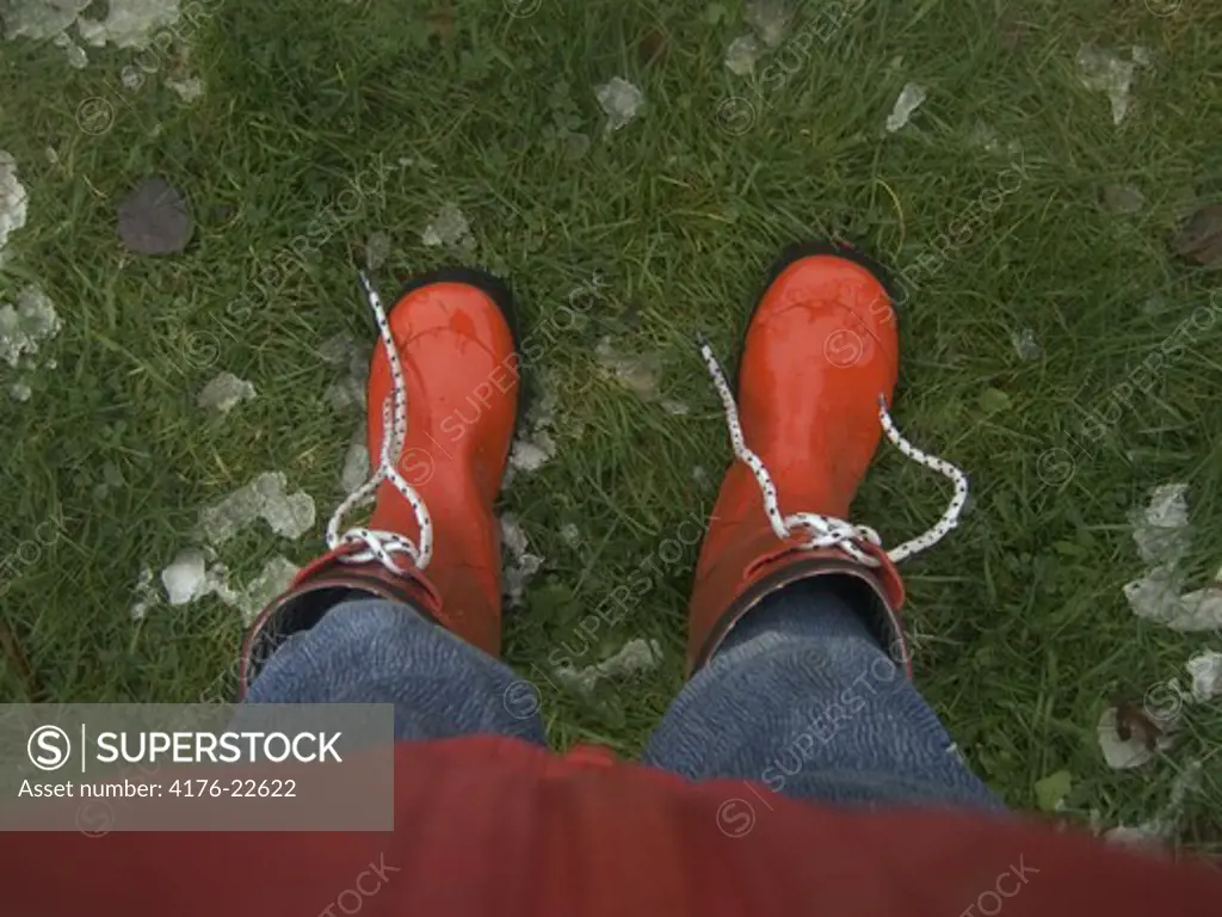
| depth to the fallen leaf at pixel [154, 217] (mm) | 1049 |
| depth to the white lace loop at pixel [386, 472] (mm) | 1011 |
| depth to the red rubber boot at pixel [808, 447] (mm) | 1049 |
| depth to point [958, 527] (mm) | 1046 |
